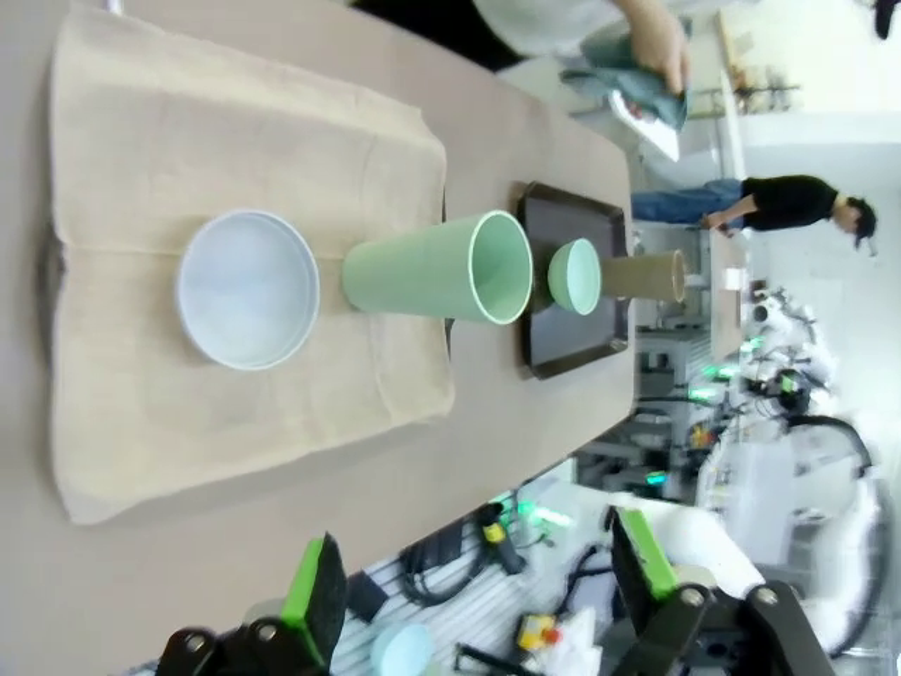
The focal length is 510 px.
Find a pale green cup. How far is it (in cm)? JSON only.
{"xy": [435, 269], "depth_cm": 39.4}
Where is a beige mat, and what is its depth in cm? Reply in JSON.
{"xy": [141, 141], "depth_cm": 32.0}
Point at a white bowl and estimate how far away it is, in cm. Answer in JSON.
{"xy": [249, 289], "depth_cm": 39.8}
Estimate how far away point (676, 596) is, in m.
0.087
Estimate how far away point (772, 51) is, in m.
3.013
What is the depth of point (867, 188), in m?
2.972
